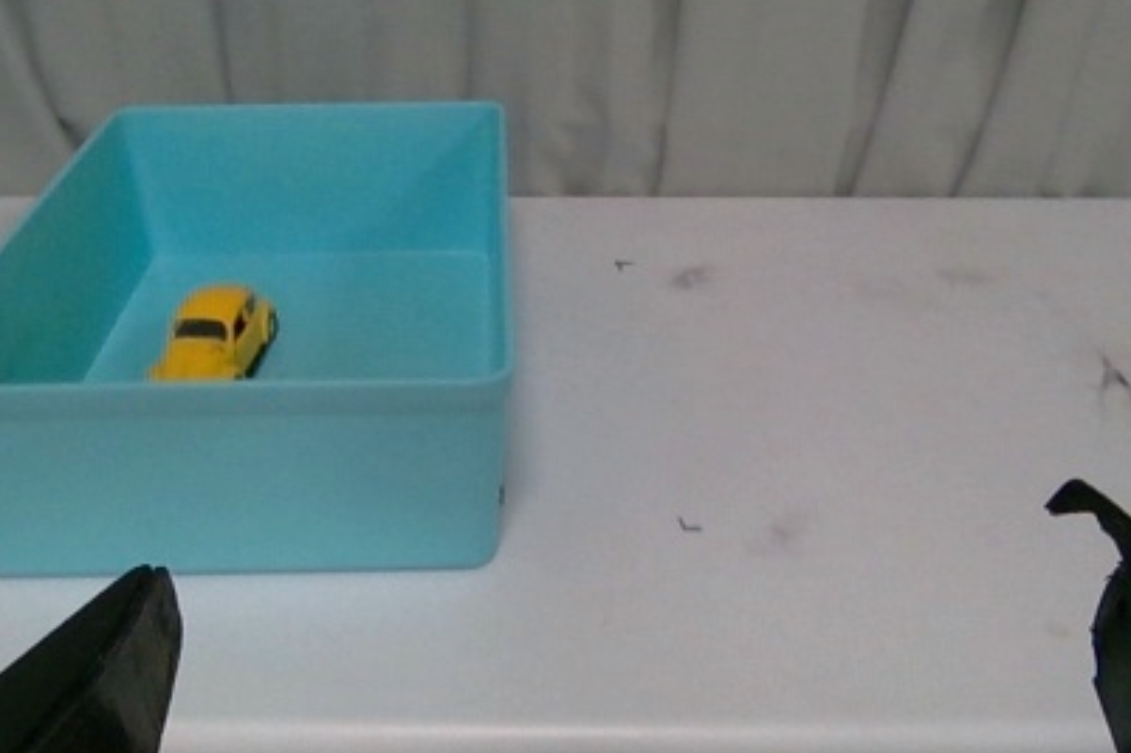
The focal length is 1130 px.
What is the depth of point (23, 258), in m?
0.541
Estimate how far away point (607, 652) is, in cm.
44.3
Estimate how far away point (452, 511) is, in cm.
46.1
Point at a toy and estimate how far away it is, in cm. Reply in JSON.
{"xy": [221, 334], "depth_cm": 57.8}
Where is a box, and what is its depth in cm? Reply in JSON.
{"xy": [359, 483], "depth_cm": 45.0}
